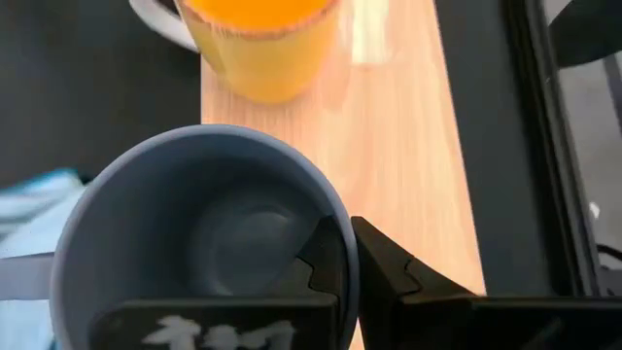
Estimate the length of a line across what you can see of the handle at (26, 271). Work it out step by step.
Real span ≈ 1.3 cm
Edges: (26, 256), (26, 299)
Apparent span = 299 − 256 = 43 px
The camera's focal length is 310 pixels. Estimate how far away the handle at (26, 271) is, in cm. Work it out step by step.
Depth = focal length × real span / apparent span = 310 × 1.3 / 43 = 9.4 cm
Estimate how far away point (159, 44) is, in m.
0.286
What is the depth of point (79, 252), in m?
0.090
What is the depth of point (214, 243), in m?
0.145
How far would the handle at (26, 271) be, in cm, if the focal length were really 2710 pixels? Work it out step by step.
Depth = focal length × real span / apparent span = 2710 × 1.3 / 43 = 81.9 cm
